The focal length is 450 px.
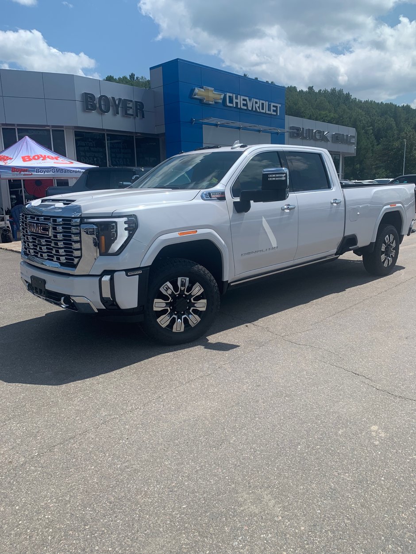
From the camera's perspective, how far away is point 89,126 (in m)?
19.6

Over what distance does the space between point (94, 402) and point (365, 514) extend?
207 centimetres

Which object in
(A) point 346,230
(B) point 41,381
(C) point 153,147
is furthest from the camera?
(C) point 153,147

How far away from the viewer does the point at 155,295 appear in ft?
14.2

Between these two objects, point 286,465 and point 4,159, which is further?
point 4,159

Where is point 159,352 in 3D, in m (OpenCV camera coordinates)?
(-0.49, 0.75, 4.47)

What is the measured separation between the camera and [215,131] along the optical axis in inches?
906

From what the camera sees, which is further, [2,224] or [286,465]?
[2,224]

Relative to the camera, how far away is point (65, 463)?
107 inches

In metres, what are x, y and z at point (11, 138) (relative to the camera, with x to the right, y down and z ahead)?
(-8.17, -5.77, 18.70)

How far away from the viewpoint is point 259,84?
82.1 ft

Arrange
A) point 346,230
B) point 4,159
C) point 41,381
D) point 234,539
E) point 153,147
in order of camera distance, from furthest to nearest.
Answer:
1. point 153,147
2. point 4,159
3. point 346,230
4. point 41,381
5. point 234,539

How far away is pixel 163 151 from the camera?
23328 mm

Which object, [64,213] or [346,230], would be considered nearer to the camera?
[64,213]

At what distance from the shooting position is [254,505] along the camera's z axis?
236cm

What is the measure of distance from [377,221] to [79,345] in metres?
4.88

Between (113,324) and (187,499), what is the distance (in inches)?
126

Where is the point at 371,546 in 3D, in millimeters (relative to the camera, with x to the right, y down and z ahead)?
(762, 1254, 2092)

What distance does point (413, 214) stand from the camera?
307 inches

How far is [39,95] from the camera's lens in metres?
18.4

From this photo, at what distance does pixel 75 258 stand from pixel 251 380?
1913 mm

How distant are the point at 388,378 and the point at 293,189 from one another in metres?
2.82

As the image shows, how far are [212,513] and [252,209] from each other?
346 centimetres
